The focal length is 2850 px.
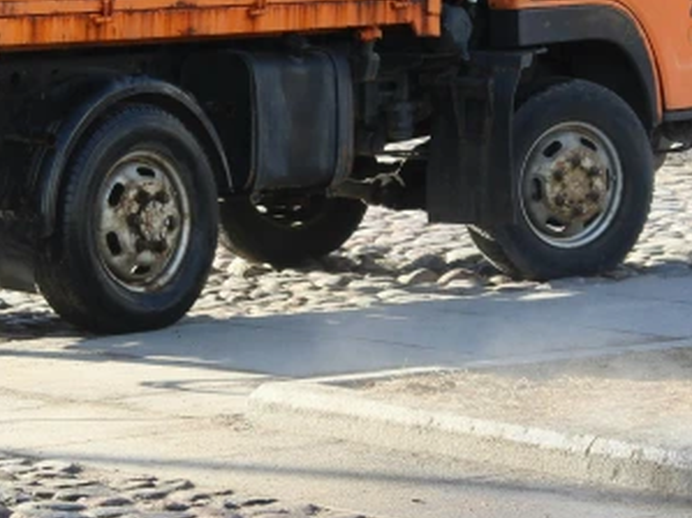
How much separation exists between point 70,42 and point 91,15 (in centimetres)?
12

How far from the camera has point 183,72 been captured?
417 inches

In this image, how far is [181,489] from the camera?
7754 mm

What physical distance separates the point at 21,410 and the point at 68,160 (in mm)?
1260

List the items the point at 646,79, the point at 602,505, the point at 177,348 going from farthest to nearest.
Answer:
the point at 646,79, the point at 177,348, the point at 602,505

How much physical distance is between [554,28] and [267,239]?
1597 mm

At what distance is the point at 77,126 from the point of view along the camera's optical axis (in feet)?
32.2

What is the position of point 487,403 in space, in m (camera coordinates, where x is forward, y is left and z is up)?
(8.64, -0.43, -0.44)

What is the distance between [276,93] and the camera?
10548 millimetres

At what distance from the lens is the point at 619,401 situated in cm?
871

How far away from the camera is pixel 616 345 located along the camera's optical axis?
389 inches

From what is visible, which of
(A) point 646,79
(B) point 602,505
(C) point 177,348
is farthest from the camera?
(A) point 646,79

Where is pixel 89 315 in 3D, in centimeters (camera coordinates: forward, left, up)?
(1003, 90, -20)

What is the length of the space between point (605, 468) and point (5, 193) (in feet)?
9.36

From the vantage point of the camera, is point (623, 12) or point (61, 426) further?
point (623, 12)

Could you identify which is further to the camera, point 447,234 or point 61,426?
point 447,234

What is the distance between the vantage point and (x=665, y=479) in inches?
307

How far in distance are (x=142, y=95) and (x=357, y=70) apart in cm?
115

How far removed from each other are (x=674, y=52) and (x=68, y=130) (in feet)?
10.6

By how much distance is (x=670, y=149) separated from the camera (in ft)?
41.4

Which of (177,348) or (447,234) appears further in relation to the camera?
(447,234)

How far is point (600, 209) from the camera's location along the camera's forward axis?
11.7 m

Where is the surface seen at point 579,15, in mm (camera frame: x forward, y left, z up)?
(11469, -943, 984)
